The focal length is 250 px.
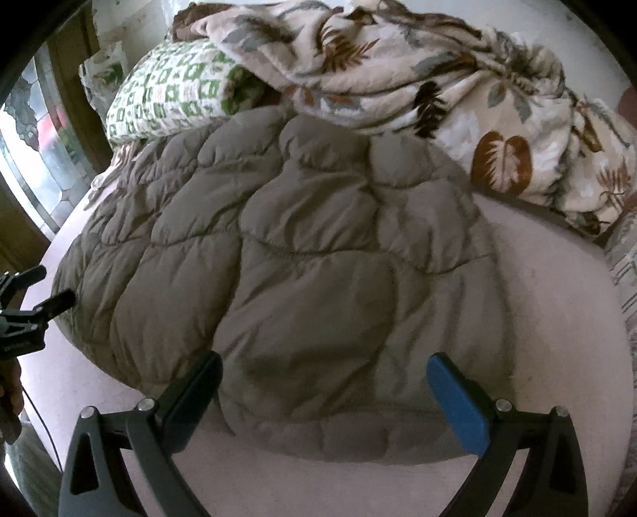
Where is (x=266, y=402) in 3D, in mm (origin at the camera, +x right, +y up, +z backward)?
(-27, -59, -105)

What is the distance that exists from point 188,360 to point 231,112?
0.394 m

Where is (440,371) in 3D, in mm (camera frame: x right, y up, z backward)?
(51, -40, -93)

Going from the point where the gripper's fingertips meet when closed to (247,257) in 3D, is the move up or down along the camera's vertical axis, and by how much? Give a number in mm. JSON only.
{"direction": "up", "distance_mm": 49}

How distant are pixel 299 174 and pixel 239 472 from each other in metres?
0.238

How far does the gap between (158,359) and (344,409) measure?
4.31 inches

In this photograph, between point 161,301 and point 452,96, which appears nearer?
point 161,301

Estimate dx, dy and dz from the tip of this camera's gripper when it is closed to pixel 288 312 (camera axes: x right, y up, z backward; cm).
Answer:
(-1.9, 1.9, 0.4)

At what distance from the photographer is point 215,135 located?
212mm

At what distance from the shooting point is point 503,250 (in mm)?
283

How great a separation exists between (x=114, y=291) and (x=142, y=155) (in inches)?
9.51

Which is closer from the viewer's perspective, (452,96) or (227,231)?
(227,231)

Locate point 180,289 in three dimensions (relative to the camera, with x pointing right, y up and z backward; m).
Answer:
(-0.083, -0.006, -0.125)

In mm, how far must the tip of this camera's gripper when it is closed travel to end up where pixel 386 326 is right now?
37

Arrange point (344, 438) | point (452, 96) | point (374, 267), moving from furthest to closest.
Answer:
point (452, 96)
point (374, 267)
point (344, 438)

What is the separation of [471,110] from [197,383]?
46.3 centimetres

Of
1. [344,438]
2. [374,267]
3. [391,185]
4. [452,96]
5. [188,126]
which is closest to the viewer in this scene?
[344,438]

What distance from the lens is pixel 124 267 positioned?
0.466ft

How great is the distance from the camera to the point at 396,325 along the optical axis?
0.135 metres

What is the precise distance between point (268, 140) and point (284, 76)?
0.727 ft

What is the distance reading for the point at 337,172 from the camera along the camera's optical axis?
194 mm

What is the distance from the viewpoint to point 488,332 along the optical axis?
132 mm

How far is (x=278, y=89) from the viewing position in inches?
12.17

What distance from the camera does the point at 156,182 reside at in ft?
0.668

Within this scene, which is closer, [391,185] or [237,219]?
[237,219]

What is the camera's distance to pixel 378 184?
209mm

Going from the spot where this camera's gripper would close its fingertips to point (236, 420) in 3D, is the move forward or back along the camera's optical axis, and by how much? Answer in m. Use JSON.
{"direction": "back", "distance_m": 0.029}
